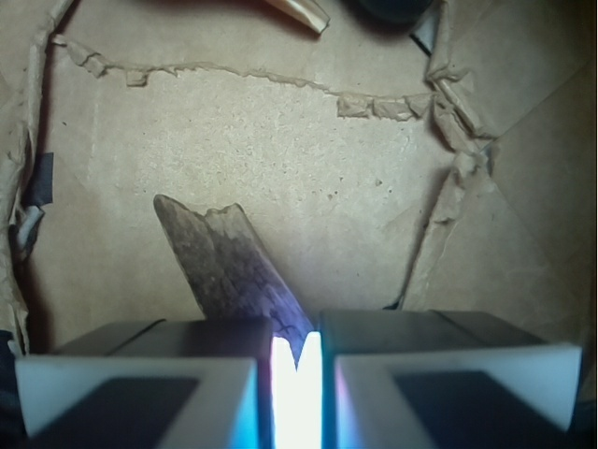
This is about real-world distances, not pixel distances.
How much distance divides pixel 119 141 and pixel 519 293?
11.7cm

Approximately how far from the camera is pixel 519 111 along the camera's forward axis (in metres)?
0.08

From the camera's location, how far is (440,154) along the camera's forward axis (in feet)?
0.27

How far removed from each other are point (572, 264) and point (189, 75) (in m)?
0.12

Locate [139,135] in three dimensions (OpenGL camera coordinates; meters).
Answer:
(-0.039, 0.025, -0.081)

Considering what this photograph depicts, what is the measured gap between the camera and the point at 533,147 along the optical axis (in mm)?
80

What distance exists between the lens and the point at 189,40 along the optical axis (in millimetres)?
82

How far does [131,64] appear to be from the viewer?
0.266 ft

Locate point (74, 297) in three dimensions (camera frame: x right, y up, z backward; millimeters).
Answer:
(-57, -19, -81)

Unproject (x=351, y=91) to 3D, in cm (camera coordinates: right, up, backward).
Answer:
(1.8, 3.8, -8.3)

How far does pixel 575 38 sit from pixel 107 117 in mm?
137

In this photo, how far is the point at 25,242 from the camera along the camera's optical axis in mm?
78

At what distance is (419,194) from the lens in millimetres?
83

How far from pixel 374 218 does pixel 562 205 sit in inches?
2.13

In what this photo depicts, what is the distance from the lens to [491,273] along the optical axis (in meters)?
0.08

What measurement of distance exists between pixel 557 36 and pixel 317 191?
85mm

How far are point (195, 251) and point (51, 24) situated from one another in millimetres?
78

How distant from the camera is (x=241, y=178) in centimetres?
8.3
